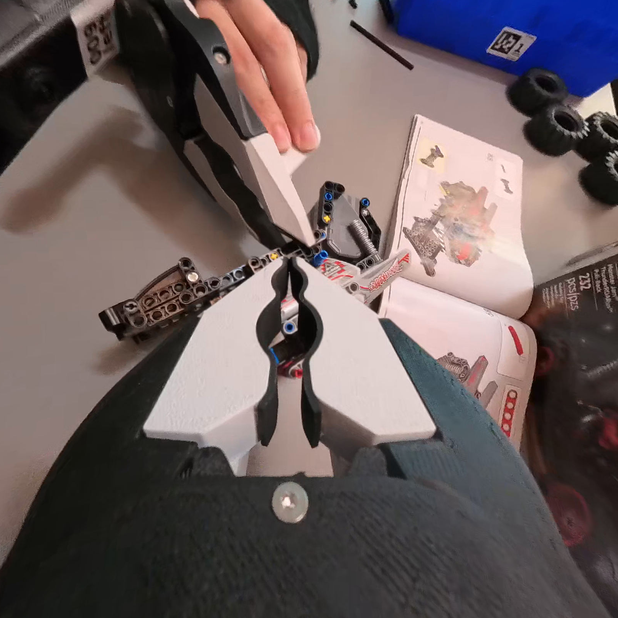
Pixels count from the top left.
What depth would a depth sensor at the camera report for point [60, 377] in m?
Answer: Roughly 0.188 m from the viewpoint.
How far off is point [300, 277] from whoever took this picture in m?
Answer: Maybe 0.118 m.
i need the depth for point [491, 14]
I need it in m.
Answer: That's 0.328 m.
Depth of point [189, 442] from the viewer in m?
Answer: Looks like 0.063 m.
